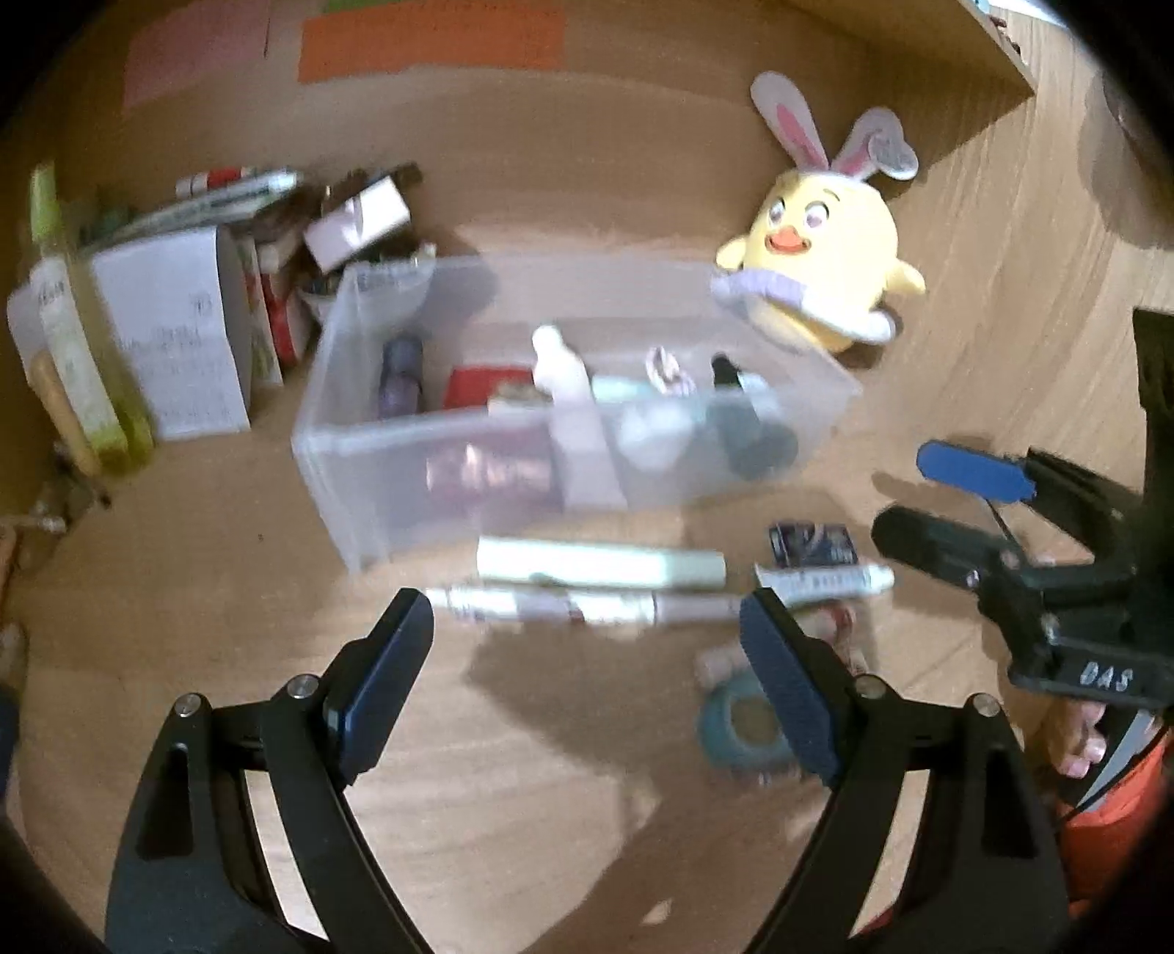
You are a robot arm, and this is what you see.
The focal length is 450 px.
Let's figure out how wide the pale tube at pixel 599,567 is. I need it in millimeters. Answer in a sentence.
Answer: Side to side, the width of the pale tube at pixel 599,567 is about 19 millimeters.
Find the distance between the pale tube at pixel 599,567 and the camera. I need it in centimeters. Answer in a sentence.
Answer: Along the camera's viewing axis, the pale tube at pixel 599,567 is 18.5 centimeters out.
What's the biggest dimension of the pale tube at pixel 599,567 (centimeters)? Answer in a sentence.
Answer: In real life, the pale tube at pixel 599,567 is about 10.8 centimeters long.
